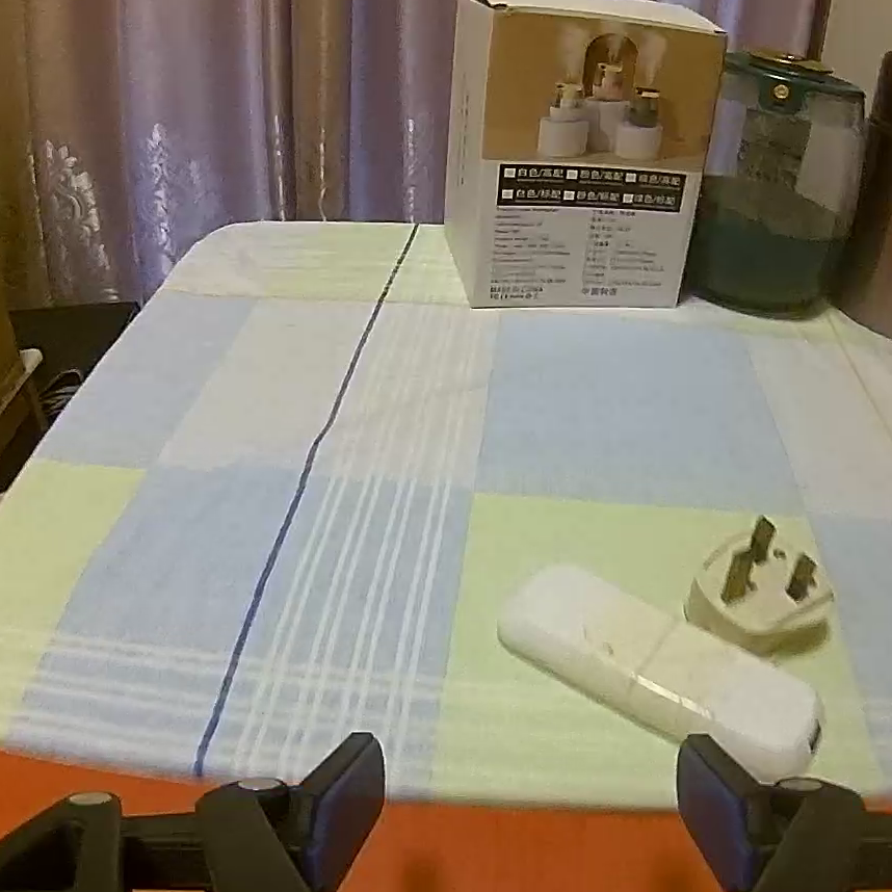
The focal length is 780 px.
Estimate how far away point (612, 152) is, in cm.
39.4
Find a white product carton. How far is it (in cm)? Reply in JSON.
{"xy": [580, 150], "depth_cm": 38.9}
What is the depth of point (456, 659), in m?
0.266
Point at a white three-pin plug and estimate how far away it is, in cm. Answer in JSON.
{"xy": [759, 599], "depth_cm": 27.1}
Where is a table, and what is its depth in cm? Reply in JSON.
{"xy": [533, 867], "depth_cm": 21.4}
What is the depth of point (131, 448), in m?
0.331
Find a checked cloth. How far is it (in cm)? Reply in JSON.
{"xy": [305, 482], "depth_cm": 32.5}
